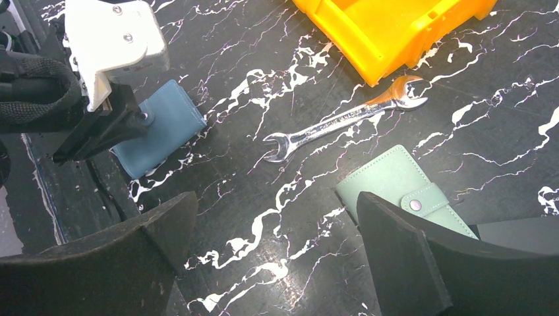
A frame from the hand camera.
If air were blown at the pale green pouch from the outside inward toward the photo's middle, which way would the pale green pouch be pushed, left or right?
left
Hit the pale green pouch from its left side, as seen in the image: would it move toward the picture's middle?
no
